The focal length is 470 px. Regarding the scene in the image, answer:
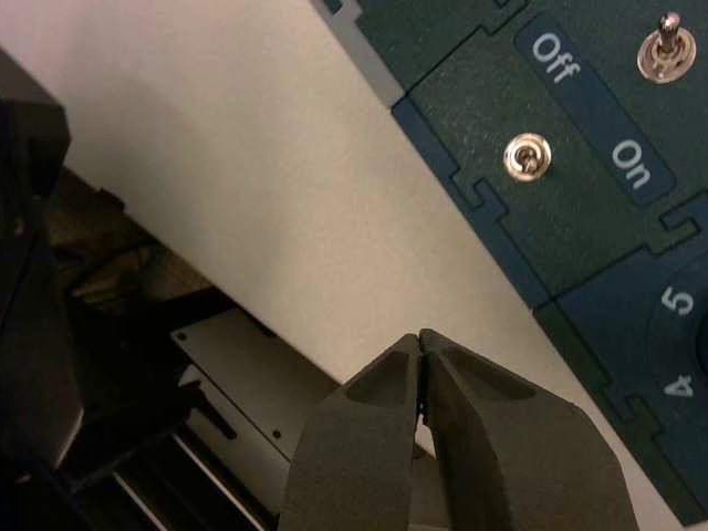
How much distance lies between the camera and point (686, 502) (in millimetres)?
167

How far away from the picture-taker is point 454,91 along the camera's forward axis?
0.602ft

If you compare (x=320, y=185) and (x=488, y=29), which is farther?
(x=320, y=185)

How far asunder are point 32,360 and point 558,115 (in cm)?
30.7

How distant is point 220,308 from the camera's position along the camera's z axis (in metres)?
0.556

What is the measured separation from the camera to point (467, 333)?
0.276m

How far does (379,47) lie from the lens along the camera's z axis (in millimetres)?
195

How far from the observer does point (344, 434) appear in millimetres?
77

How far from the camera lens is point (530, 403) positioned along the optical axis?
8.5 centimetres

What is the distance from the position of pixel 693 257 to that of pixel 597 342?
0.147 feet

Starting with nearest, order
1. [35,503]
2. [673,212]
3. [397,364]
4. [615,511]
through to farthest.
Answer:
[615,511] → [397,364] → [673,212] → [35,503]

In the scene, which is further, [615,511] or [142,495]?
[142,495]

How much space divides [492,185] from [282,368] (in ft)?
1.321

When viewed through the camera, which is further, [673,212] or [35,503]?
[35,503]

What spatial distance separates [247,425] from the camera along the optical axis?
0.455 m

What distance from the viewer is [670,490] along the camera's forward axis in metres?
0.169

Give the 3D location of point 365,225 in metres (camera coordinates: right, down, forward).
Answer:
(0.008, -0.025, 0.292)

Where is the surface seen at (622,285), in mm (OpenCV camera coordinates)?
(99, 8, 165)

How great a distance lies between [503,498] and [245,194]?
0.948 ft

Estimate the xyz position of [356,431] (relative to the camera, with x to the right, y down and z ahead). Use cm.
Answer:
(0.1, 2.7, 7.8)

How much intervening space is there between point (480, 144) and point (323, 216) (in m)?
0.141

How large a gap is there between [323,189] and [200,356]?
0.890 ft

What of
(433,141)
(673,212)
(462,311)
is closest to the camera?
(673,212)
